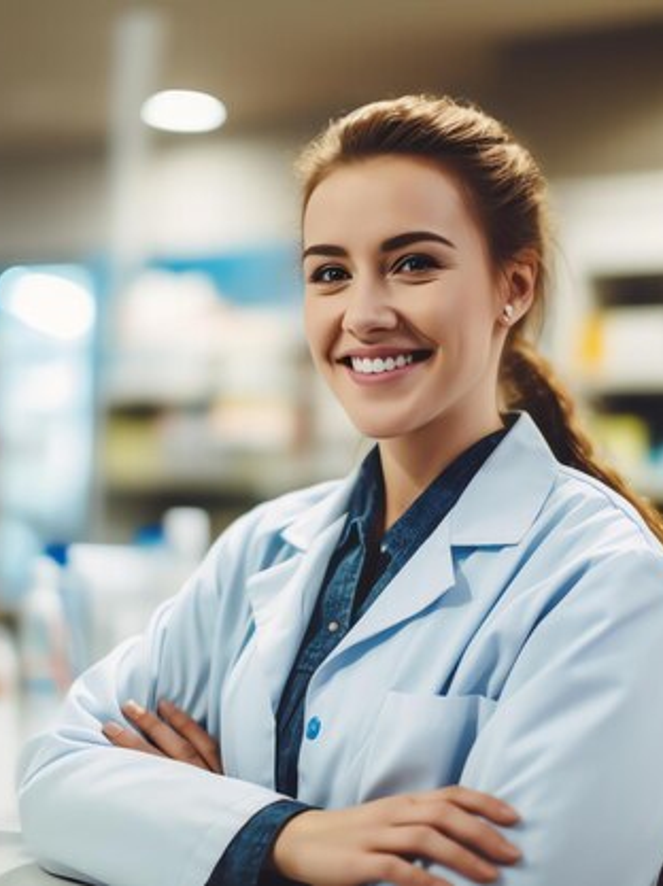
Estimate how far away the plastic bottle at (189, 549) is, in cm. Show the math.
Edge pixels: (174, 507), (174, 592)
Real size ≈ 21.5 cm
Size in pixels = 592 - 507 = 85 px
Focal length ≈ 1170 px
Distance = focal length * real size / size in pixels = 1170 * 21.5 / 85 = 295.9 cm
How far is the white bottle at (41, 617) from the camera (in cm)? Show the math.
Edge pixels: (37, 557), (48, 694)
Real size ≈ 32.6 cm
Size in pixels = sqrt((48 - 37)^2 + (694 - 557)^2) = 137 px
Distance = focal length * real size / size in pixels = 1170 * 32.6 / 137 = 278.4 cm
